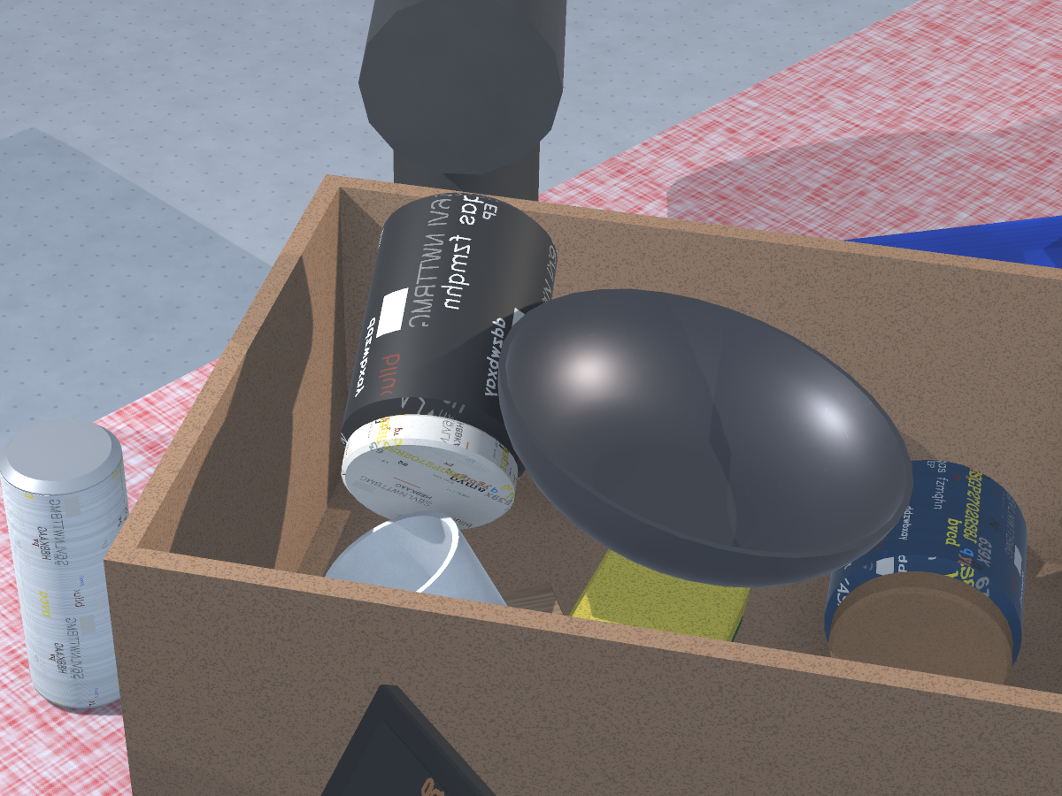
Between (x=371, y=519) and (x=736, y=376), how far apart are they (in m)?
0.233

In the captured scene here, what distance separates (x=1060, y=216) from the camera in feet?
4.433

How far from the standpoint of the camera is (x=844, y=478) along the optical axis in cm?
96.4

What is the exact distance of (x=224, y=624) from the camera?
85.8 centimetres

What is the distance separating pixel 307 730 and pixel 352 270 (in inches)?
11.74

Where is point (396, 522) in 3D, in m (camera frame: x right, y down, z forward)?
(-0.059, 0.054, 0.966)

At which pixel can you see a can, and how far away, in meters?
(65,554), 0.967 meters

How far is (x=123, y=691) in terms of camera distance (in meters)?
0.892

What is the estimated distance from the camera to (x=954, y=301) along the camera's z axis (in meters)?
1.044

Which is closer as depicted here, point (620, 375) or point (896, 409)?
point (620, 375)

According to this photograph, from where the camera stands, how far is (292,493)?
1.074 meters

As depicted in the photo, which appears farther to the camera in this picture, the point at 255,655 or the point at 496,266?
the point at 496,266

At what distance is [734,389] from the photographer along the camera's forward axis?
1.000 m

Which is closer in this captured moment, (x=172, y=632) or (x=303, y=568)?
(x=172, y=632)

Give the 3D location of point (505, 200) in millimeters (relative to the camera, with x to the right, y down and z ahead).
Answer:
(-12, -95, 1073)

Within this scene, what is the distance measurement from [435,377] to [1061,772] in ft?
0.980

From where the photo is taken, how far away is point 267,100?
3.195m

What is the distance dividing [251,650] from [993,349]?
0.398 metres

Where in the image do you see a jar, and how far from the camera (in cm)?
[442,358], 93.3 cm
